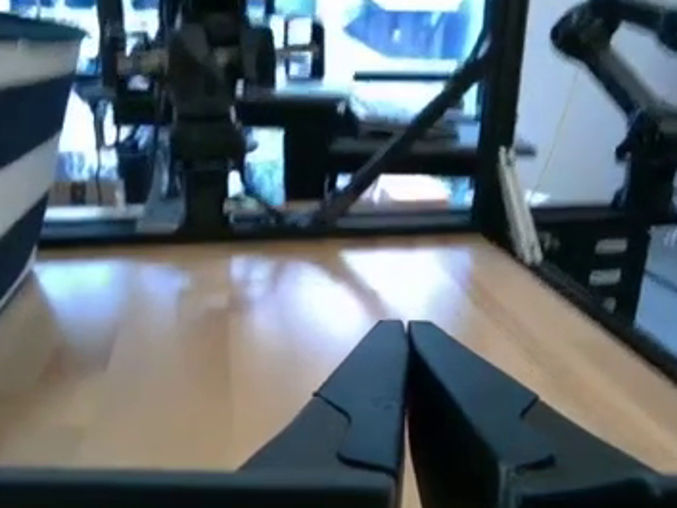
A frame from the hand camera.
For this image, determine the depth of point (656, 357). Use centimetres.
roughly 50.2 cm
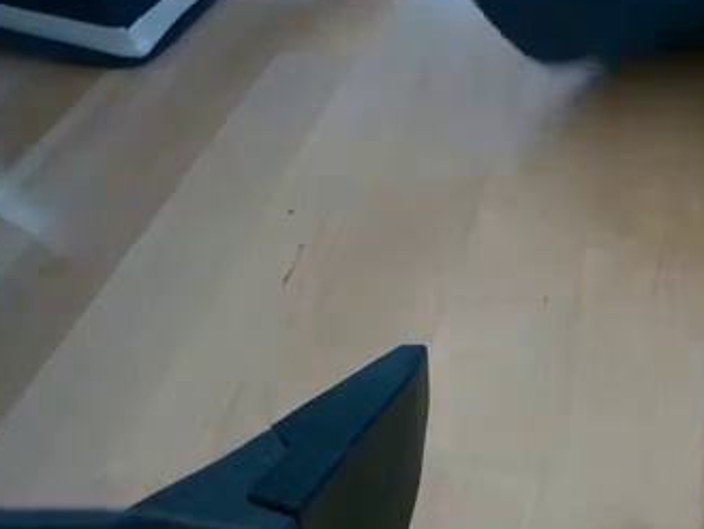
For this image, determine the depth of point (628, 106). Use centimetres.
roughly 30.5 cm
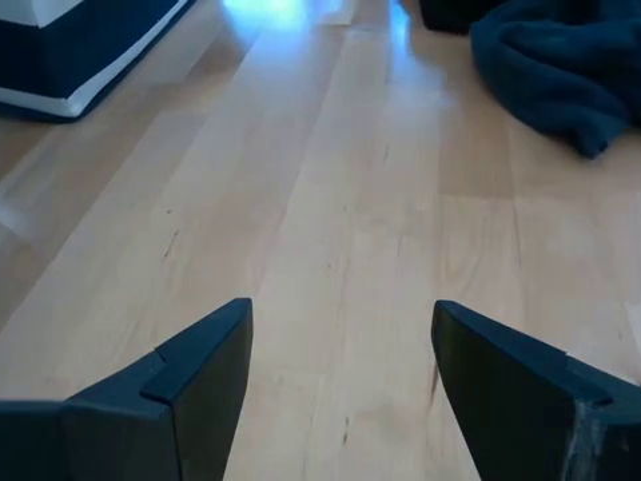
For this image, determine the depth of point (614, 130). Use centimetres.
roughly 29.2 cm
